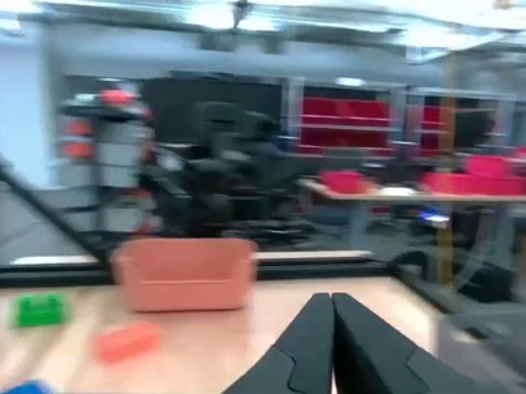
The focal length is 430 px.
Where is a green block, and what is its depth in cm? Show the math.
Position in the image: (41, 307)
Opposite edges: (39, 293), (41, 324)
Size in pixels = sqrt((41 - 39)**2 + (324 - 293)**2) = 31 px
Actual size ~ 4.2 cm
Depth = focal length * actual size / size in pixels = 430 * 4.2 / 31 = 58.3 cm
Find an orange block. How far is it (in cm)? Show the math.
Position in the image: (127, 341)
Opposite edges: (95, 352), (158, 331)
Size in pixels = sqrt((158 - 95)**2 + (352 - 331)**2) = 66 px
Actual size ~ 7.3 cm
Depth = focal length * actual size / size in pixels = 430 * 7.3 / 66 = 47.6 cm
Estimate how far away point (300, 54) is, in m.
4.53
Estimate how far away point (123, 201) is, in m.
2.53
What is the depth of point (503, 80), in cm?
457.4
